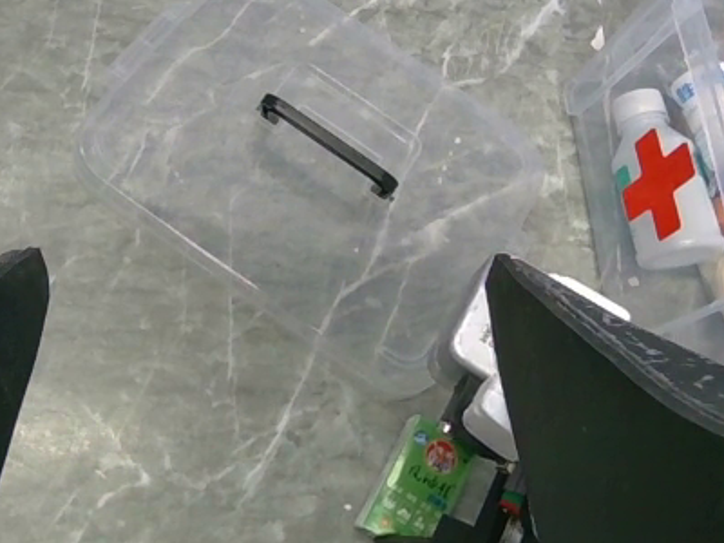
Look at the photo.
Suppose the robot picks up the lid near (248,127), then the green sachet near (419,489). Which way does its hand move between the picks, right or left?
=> Right
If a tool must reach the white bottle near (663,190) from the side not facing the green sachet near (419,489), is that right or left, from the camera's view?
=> Right
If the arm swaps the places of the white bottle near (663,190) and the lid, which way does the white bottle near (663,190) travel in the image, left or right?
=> Left
